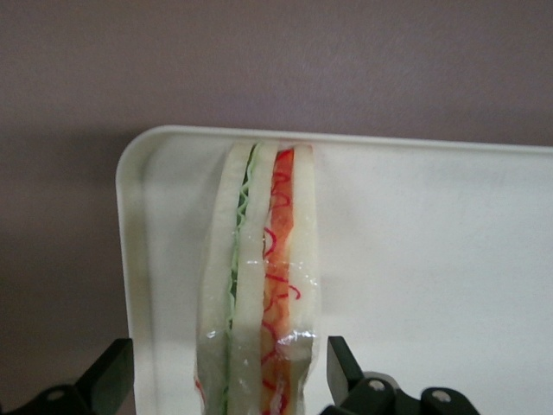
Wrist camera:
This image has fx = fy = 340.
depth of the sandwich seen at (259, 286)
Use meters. 0.134 meters
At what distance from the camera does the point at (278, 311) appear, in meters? 0.130 meters
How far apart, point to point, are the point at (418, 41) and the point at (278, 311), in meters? 0.171 meters
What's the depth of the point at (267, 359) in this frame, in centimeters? 12.9 centimeters
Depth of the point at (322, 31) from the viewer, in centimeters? 18.8 centimeters
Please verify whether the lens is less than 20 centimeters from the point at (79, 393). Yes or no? yes
